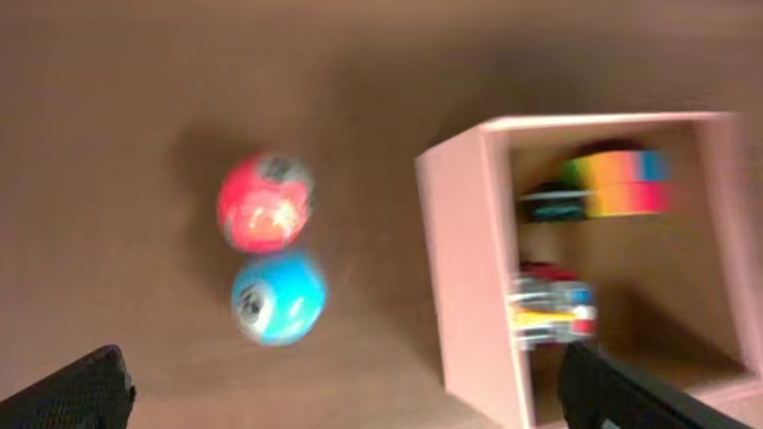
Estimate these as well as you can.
From the wrist camera's view, on which side of the gripper, left or right, could another object sit without sharing the red ball at 266,192's side?
Answer:
right
Measuring distance in pixels from the image's bottom edge, which of the blue ball at 279,295 or the red ball at 266,192 is closer?
Answer:
the blue ball
Drag the red ball at 266,192 horizontally toward the nearest side edge of the frame. Which of its sides is at the front, left or right?
Answer:
left
